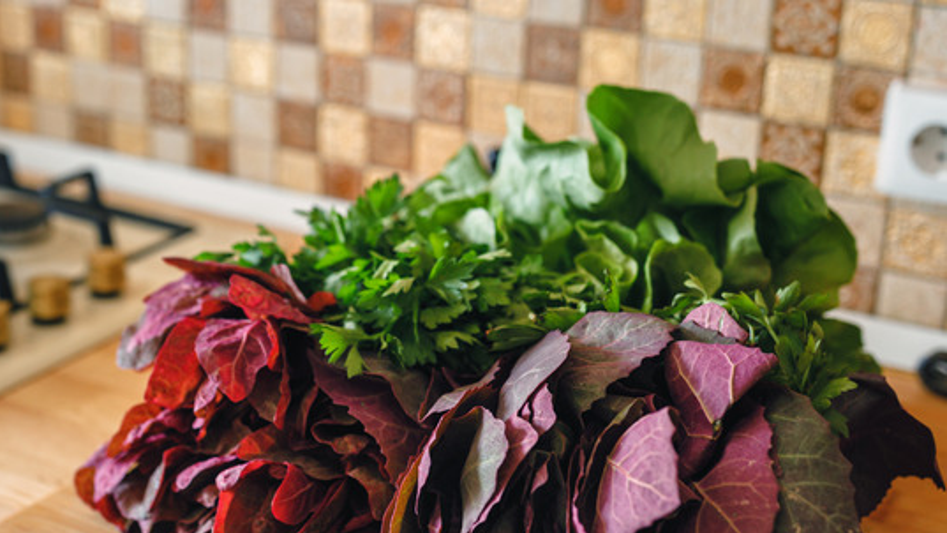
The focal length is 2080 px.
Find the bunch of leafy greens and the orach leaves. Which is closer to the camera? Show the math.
Bunch of leafy greens: pixel (581, 246), depth ≈ 119.2 cm
Orach leaves: pixel (542, 433), depth ≈ 100.6 cm
Depths: 100.6 < 119.2
Closer: orach leaves
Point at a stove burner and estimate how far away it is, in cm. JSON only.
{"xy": [9, 223], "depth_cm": 156.7}
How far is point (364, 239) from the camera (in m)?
1.162
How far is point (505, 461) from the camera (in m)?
1.008
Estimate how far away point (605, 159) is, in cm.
119.1
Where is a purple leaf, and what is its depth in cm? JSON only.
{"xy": [734, 502], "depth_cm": 98.0}
